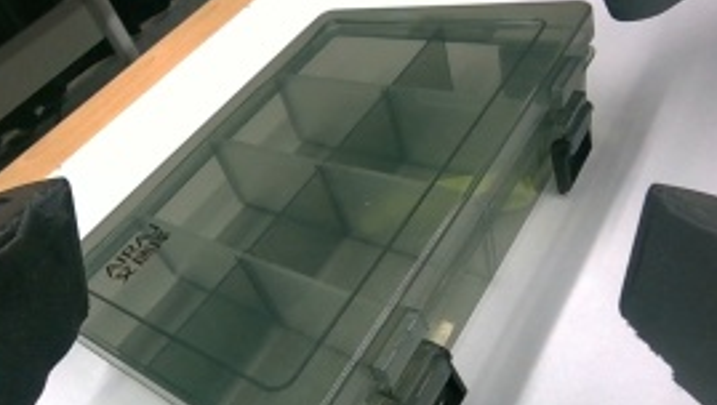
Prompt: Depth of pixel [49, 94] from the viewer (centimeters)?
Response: 197.4 centimeters

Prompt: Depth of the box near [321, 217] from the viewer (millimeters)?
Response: 224 millimeters

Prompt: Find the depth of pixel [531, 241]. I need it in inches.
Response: 8.7 inches

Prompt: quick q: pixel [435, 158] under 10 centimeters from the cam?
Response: no

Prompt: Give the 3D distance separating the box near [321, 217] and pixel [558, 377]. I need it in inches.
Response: 3.9 inches

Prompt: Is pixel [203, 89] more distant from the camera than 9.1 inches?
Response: yes

